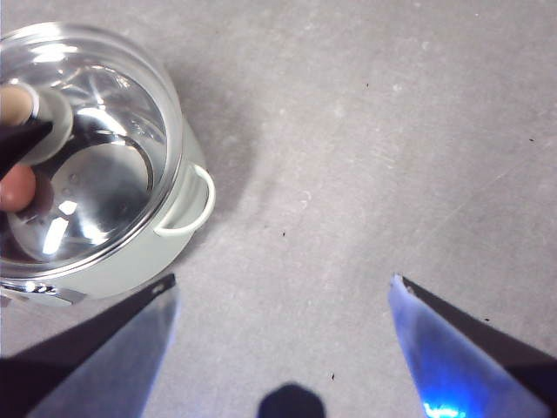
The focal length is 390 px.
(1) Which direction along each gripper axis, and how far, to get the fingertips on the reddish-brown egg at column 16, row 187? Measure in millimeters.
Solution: It's 270 mm to the left, 52 mm down and 263 mm forward in the gripper's frame.
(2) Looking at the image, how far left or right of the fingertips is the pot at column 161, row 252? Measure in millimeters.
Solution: My estimate is 122 mm to the left.
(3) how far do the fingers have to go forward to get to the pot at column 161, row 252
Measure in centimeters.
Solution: Close to 23.2 cm.
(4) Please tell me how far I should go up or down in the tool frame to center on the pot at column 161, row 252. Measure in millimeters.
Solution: For the arm to point straight at the pot at column 161, row 252, its up/down shift in the tool frame is 110 mm down.
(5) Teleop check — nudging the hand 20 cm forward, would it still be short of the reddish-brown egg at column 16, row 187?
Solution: yes
